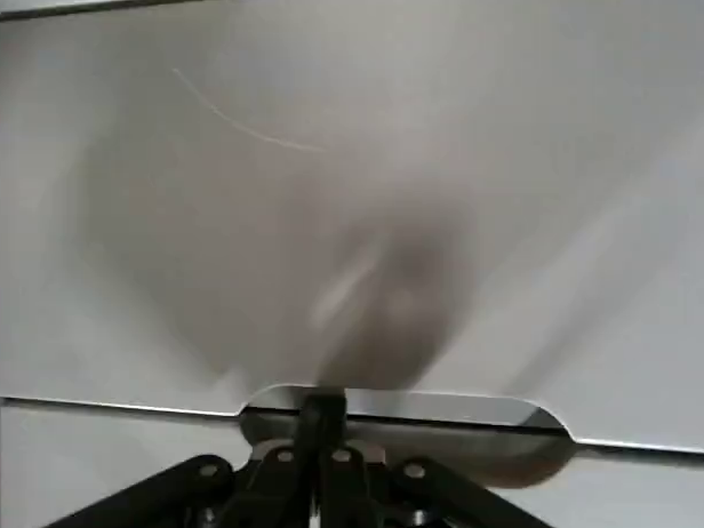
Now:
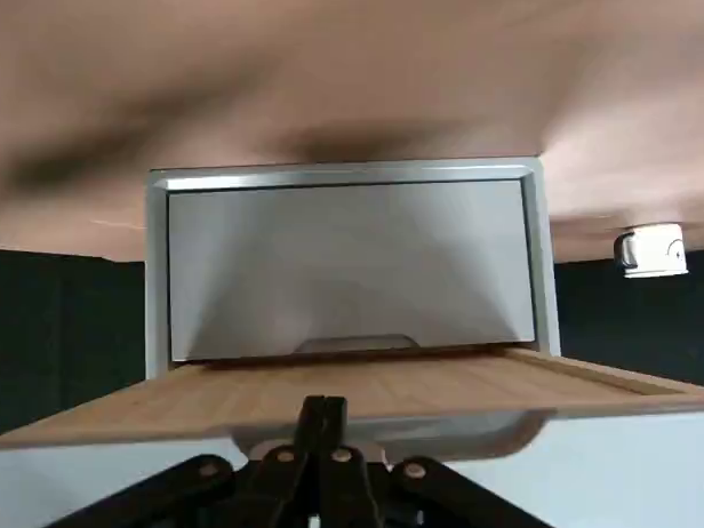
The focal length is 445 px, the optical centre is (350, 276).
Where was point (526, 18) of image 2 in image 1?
out of view
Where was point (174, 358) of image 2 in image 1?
[0, 392]
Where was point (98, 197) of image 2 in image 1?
out of view
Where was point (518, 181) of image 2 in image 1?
out of view
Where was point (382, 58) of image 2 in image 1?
out of view
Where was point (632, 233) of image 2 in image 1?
out of view
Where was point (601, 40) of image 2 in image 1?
out of view
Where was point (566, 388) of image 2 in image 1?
out of view
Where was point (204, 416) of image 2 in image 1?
out of view
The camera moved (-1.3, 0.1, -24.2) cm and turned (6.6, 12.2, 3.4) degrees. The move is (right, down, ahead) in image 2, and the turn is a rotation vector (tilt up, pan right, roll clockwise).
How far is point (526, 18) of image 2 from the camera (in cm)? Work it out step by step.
Same point in image 1: out of view, so can't triangulate
Estimated depth ≈ 19.9 cm
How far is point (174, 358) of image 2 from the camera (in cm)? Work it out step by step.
Same point in image 1: (0, 392)
Lens distortion: small
Without the rotation = (0, 392) rotated by (-6.6, -12.2, -3.4) degrees = (-200, 515)
Disparity in x = -200 - 174 = -374 px
Pixels from centre = -200 - 350 = -550 px
Depth = (focal length × move right - pixels from centre × move ahead) / disparity = (445 × (-1.3) - (-550) × (-24.2)) / (-374) = (-578.5 - 13310) / (-374) = -13888.5 / (-374) = 37.1 cm
